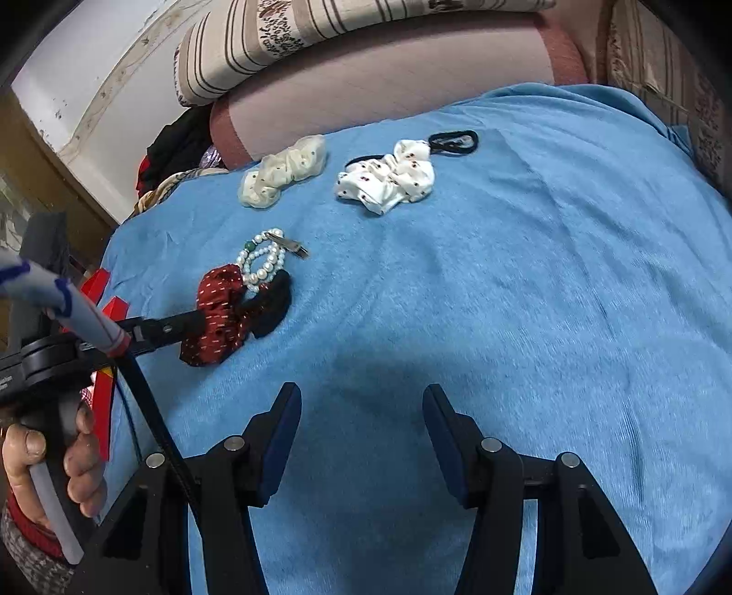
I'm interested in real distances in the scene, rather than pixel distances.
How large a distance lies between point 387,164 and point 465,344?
7.37 inches

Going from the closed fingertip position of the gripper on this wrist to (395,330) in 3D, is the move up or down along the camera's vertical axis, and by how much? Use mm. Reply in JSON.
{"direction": "up", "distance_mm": 27}

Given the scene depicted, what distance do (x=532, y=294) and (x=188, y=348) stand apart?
10.00 inches

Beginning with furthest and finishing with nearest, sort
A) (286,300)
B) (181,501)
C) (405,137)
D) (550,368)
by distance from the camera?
(405,137) > (286,300) > (550,368) > (181,501)

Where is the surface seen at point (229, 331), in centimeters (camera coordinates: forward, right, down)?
(20.3, -10.3, 1.2)

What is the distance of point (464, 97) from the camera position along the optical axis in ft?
1.154

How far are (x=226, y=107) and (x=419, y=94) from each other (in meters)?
0.387

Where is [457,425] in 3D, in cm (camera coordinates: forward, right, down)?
(8.5, 3.2, 3.7)

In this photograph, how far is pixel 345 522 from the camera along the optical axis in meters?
0.121

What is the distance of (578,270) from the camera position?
0.467 feet

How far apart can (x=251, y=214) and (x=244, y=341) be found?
19.4 cm

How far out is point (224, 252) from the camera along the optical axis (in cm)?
29.9

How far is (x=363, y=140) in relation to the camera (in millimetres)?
339

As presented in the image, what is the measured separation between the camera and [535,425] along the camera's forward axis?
115 mm

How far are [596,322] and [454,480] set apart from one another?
13.1 cm

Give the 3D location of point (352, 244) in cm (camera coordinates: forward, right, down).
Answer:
(22.8, -0.7, -5.9)

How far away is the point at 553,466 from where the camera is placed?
0.064 m

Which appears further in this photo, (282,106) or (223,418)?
(282,106)

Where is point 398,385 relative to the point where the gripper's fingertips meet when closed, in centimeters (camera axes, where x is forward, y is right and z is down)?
(2.6, 2.0, 0.3)

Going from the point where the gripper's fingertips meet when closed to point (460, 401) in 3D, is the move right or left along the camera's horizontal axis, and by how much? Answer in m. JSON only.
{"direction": "right", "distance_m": 0.051}

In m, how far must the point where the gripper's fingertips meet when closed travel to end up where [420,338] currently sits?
0.055

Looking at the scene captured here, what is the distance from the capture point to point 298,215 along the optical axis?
279 mm

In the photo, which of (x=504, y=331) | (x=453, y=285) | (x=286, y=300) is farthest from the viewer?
(x=286, y=300)

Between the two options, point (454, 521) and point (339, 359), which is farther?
point (339, 359)

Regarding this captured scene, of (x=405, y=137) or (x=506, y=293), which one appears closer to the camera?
(x=506, y=293)

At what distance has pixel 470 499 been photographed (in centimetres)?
6.1

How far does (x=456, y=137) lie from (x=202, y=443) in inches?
15.13
